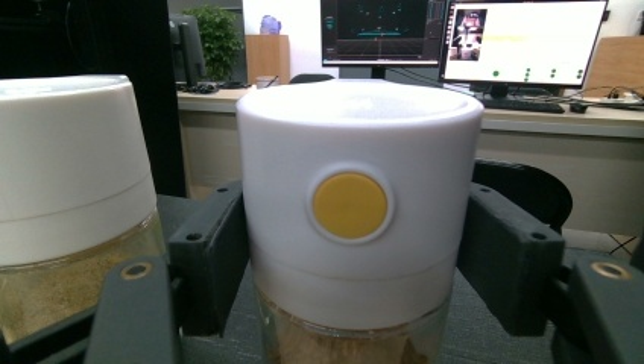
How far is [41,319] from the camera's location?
0.344ft

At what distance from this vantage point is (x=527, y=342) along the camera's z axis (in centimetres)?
16.7

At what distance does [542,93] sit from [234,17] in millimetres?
4022

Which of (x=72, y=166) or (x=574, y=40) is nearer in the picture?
(x=72, y=166)

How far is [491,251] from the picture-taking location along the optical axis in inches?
2.93

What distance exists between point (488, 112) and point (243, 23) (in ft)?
13.53

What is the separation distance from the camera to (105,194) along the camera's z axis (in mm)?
102

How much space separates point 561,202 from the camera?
71.8cm

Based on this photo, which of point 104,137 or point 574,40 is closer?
point 104,137

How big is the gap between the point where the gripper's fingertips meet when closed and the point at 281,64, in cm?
454.3

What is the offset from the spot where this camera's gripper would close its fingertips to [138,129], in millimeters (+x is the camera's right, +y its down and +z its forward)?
(-74, -25, 5)

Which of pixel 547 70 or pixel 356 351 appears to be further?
pixel 547 70

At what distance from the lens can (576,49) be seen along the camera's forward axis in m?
1.37

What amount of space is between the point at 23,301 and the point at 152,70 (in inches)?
54.45

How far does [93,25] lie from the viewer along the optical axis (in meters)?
1.23

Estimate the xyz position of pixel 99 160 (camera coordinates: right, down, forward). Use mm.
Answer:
(-67, -6, 99)

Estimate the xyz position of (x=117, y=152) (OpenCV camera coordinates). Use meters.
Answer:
(-0.064, -0.009, 0.104)

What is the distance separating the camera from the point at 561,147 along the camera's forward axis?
4.248ft

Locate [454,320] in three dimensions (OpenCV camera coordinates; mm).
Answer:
(74, 77, 180)

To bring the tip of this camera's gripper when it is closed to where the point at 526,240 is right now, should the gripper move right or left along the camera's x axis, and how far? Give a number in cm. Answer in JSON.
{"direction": "right", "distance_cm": 3.1}

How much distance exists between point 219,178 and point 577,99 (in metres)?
1.76

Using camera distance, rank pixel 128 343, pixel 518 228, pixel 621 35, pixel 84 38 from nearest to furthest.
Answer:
pixel 128 343 → pixel 518 228 → pixel 84 38 → pixel 621 35

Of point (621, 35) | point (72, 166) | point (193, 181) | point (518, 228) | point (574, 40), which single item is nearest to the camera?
point (518, 228)

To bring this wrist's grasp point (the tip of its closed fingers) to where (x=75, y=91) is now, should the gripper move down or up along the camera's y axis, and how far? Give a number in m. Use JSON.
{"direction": "up", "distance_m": 0.031}

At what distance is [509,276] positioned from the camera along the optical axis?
0.224ft

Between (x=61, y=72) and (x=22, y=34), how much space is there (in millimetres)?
169

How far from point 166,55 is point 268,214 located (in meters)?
1.41
